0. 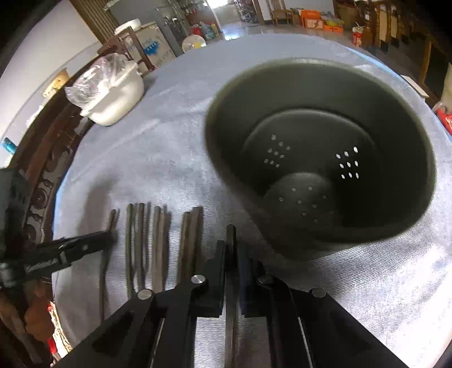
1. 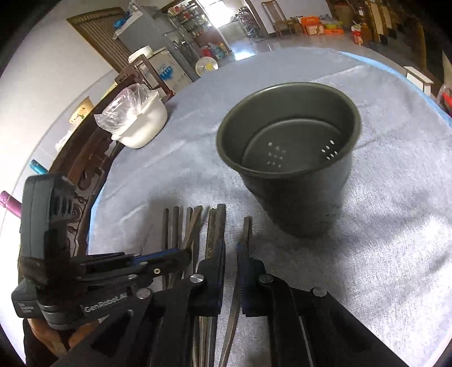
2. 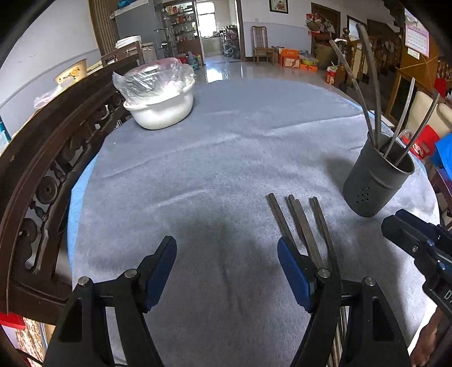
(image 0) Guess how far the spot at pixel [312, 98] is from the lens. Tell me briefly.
Depth: 6.4 cm.
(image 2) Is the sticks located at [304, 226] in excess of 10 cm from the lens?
yes
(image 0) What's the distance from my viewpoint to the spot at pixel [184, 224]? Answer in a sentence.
I'd say 14.4 cm.
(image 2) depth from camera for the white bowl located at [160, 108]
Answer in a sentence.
I'd estimate 31.6 cm.
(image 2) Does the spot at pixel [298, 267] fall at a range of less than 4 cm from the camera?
no
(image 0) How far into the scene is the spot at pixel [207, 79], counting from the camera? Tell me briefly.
Roughly 25.6 cm.
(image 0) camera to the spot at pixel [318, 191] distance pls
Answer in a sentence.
I'd estimate 11.3 cm.
